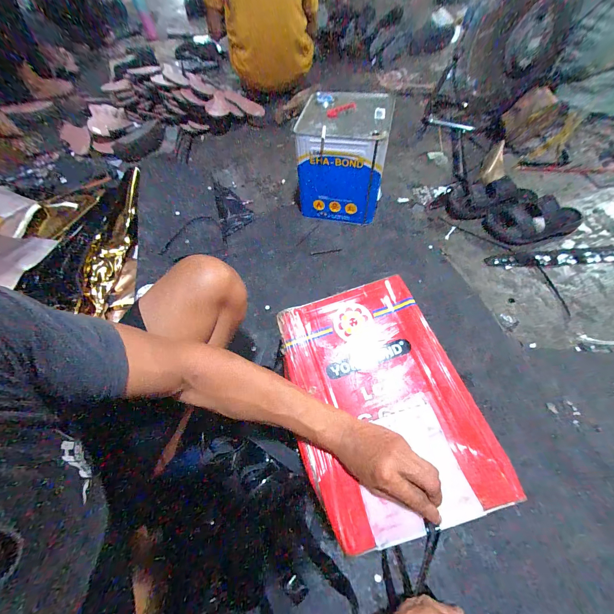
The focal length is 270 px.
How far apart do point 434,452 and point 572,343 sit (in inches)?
21.85

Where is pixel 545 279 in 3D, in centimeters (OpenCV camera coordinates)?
(65.2, -7.6, 73.2)

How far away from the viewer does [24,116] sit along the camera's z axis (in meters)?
1.154

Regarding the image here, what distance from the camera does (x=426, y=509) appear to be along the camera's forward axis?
0.306 meters

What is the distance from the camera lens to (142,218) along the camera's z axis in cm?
83.7

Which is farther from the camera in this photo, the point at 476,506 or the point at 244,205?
the point at 244,205

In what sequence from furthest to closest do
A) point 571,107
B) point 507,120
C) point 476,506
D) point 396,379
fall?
point 571,107 → point 507,120 → point 396,379 → point 476,506

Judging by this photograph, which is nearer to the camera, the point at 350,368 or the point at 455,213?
the point at 350,368

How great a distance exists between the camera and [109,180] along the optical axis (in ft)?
3.471

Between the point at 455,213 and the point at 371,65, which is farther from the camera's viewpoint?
the point at 371,65

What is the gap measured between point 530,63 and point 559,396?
115.8 centimetres

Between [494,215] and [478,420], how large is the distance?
0.701 meters

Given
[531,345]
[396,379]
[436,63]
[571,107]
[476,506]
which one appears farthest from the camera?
[436,63]

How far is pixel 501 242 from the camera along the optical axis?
30.91 inches

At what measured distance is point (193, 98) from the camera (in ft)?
3.581

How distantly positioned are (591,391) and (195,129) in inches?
61.20

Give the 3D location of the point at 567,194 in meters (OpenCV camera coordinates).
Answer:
(0.844, -0.364, 0.870)

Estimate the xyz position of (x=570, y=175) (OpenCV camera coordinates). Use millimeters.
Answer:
(888, -442, 906)

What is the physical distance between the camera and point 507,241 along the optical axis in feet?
2.573

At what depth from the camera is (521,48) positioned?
0.929 metres

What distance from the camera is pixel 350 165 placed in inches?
27.10

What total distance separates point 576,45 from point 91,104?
196.6 cm

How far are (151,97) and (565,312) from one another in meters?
1.603
